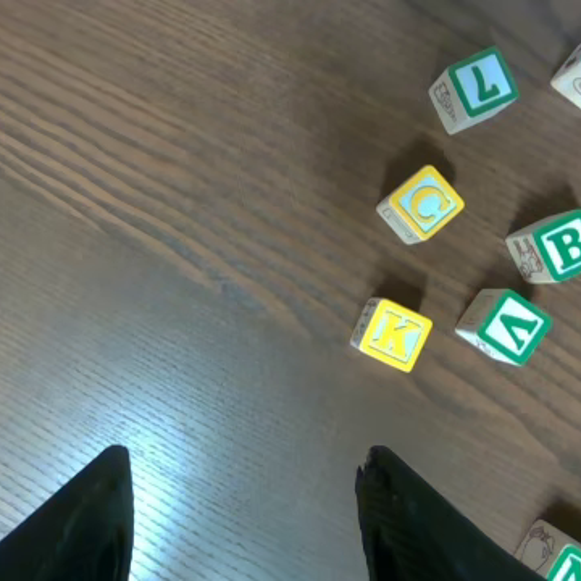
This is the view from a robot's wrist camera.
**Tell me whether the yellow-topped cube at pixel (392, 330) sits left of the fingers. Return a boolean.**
false

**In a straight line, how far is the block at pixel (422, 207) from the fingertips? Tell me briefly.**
Distance is 21.7 centimeters.

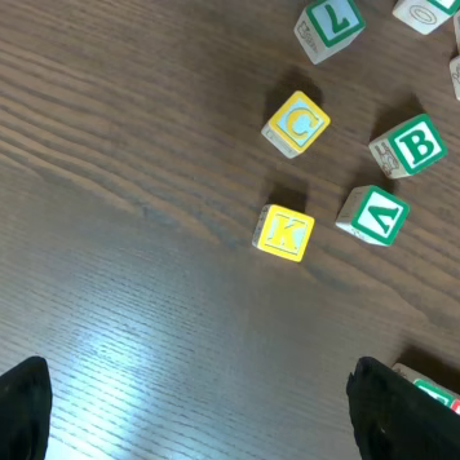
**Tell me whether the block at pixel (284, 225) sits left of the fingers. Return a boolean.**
false

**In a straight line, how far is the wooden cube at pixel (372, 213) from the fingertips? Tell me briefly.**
Distance is 21.3 centimeters.

